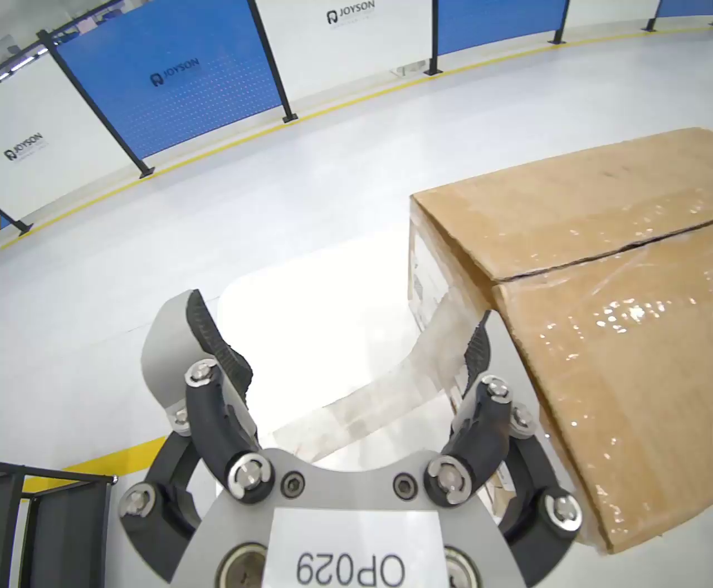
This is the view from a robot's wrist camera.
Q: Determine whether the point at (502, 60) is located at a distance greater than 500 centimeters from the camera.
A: no
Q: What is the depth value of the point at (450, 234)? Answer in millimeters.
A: roughly 179 millimeters
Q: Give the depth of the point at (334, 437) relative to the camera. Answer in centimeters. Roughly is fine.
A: roughly 27 centimeters
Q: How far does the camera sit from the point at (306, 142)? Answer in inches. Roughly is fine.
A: roughly 82 inches
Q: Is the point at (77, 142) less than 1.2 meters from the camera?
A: no
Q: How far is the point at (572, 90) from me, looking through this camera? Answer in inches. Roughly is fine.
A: roughly 70 inches
